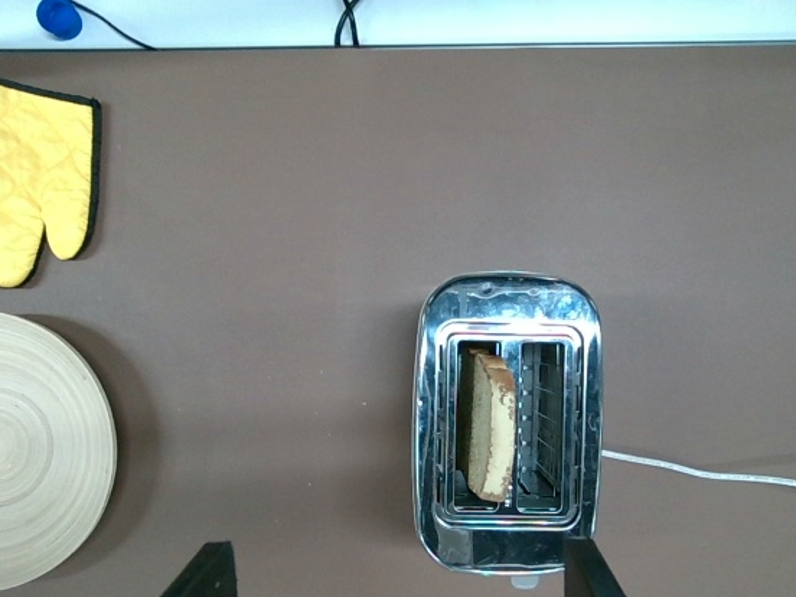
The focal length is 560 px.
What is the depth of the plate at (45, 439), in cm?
60.8
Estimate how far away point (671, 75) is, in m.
0.638
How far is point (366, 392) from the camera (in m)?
0.634
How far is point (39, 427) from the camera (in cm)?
61.4
